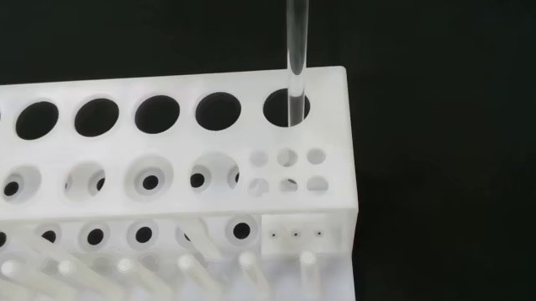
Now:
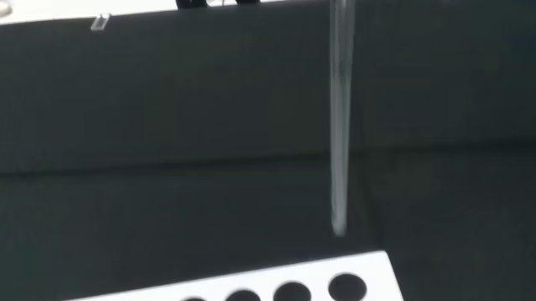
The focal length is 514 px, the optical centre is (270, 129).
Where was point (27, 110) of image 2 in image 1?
out of view
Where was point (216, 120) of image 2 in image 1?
out of view
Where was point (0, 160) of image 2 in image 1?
out of view
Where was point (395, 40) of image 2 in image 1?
out of view
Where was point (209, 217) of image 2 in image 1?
out of view
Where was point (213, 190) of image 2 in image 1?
out of view
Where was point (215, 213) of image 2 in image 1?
out of view
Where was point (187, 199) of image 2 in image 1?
out of view
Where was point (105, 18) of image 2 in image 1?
out of view
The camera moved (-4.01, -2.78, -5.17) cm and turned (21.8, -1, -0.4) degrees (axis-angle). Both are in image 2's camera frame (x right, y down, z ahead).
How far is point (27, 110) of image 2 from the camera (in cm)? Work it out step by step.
Match in image 1: out of view, so can't triangulate
Depth ≈ 61.1 cm
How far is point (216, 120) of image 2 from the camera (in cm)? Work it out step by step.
Match in image 1: out of view, so can't triangulate
Depth ≈ 56.3 cm
